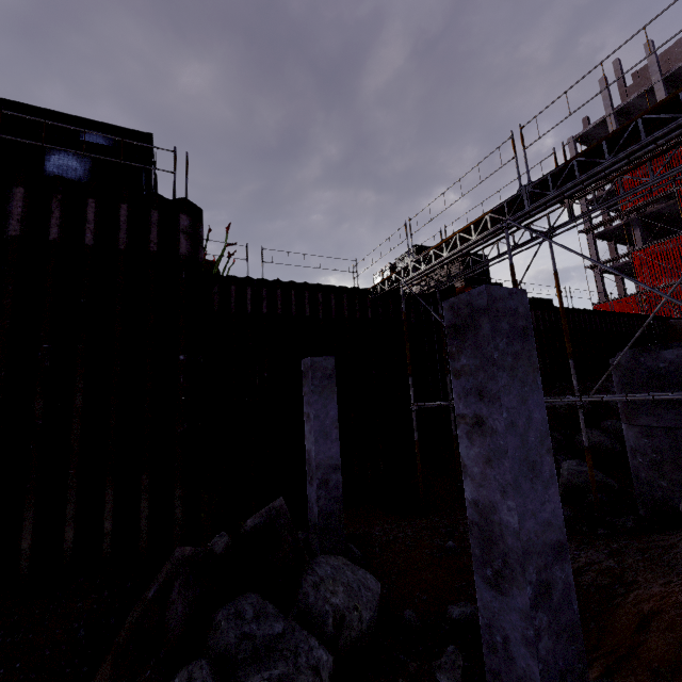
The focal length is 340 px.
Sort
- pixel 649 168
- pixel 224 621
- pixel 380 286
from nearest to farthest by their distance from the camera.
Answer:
1. pixel 224 621
2. pixel 649 168
3. pixel 380 286

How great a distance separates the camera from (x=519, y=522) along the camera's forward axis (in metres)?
2.97

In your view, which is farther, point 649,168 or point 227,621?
point 649,168

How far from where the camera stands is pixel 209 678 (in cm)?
301

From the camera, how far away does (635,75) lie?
4019 cm

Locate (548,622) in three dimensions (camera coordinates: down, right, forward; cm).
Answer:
(240, 176, 290)

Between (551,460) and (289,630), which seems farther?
(289,630)

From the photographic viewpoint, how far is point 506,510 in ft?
10.1

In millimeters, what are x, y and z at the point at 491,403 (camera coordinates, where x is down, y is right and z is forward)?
(591, 1428, 3230)

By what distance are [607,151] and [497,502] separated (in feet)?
20.6

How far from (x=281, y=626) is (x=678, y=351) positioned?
817 centimetres

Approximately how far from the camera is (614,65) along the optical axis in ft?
127

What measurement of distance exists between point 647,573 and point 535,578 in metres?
3.18

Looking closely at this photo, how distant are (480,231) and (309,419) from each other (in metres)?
6.65

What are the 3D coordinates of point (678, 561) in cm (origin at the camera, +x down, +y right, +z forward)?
(301, 461, 466)

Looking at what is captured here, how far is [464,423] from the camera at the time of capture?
11.6 feet

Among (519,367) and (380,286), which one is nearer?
(519,367)

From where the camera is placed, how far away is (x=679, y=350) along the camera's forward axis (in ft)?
21.4

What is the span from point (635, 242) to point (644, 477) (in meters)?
35.9

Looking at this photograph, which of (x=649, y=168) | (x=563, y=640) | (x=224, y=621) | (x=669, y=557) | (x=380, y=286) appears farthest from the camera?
(x=380, y=286)

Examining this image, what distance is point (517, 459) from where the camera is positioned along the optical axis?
3.09 metres

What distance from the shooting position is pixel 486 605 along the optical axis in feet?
10.7

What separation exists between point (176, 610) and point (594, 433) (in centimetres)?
1372
